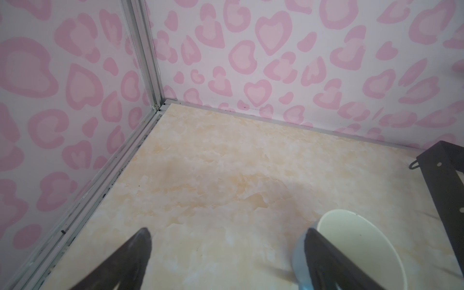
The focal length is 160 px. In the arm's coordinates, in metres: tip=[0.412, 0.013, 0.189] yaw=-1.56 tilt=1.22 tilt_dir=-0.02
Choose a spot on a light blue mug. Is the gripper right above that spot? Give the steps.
Light blue mug: pixel (364, 249)
Where the gripper would land: (213, 276)
Error right in the image ≈ 0.176 m
Error up in the image ≈ 0.019 m
Image right, in the arm's axes = (cos(yaw), sin(yaw)) = (cos(-1.56), sin(-1.56)) = (0.011, -1.000)
Image up, in the arm's axes = (-sin(yaw), cos(yaw)) = (1.000, 0.011)
Move = error right × image right + error up × image up = 0.176 × (0.011, -1.000) + 0.019 × (1.000, 0.011) = (0.021, -0.176) m
New position = tip + move = (0.412, 0.013) + (0.021, -0.176) = (0.433, -0.163) m
Distance to move = √(0.021² + (-0.176)²) = 0.177 m
Lined up (within 0.02 m)? 0.177 ≥ 0.02, so no
